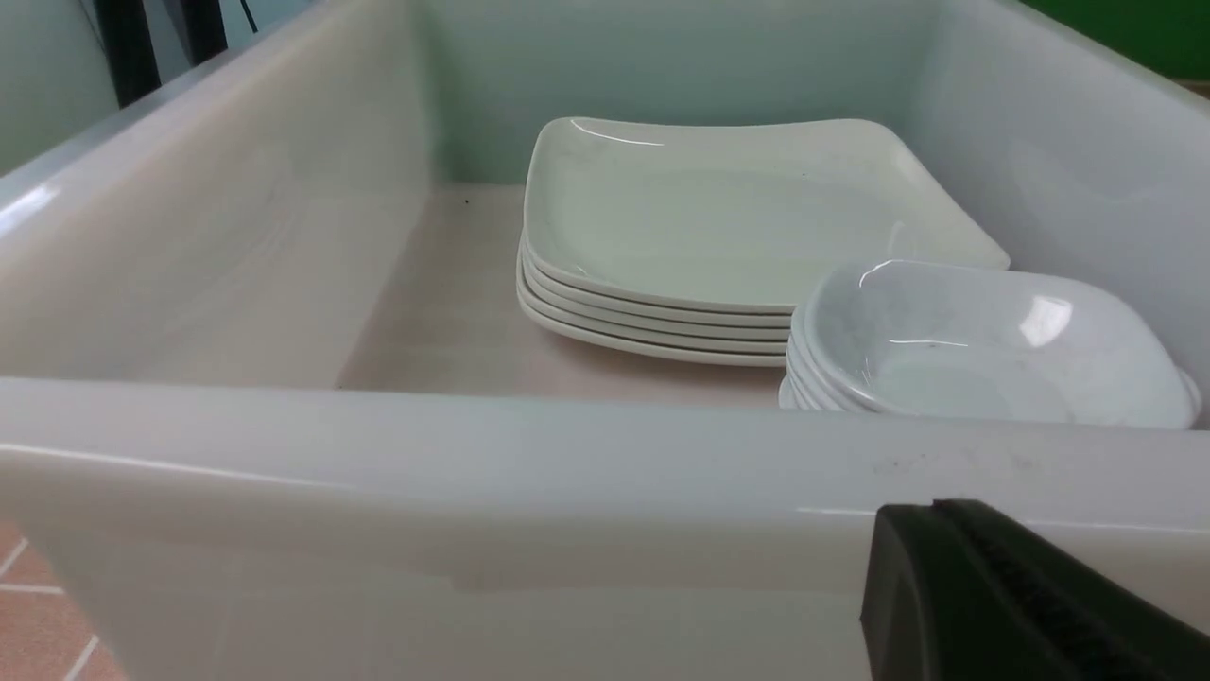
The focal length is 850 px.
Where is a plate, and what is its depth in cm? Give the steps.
Position in the image: (700, 218)
Edge pixels: (524, 215), (970, 218)
Size in pixels = sqrt((970 - 524)**2 + (218 - 215)**2) = 446 px
True size ~ 23.5 cm
Distance = focal length * true size / size in pixels = 850 * 23.5 / 446 = 44.8 cm
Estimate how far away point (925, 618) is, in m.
0.085
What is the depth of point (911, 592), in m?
0.091
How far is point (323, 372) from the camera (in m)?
0.386
